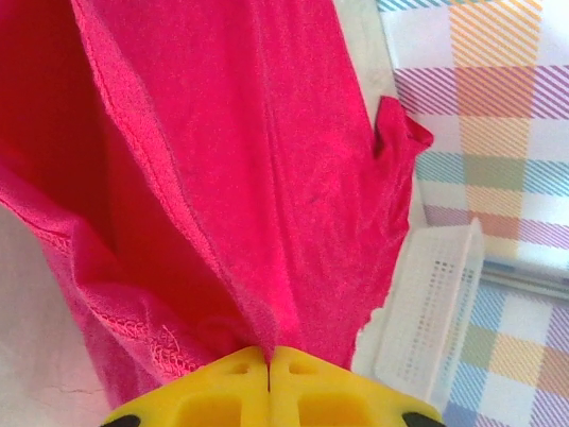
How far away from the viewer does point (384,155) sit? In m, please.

0.539 meters

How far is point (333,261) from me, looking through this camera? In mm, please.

484 millimeters

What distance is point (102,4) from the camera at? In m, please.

0.204 meters

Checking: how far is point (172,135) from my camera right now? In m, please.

0.258 meters

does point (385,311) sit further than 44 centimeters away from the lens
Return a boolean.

true

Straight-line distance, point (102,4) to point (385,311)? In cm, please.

66.0 centimeters

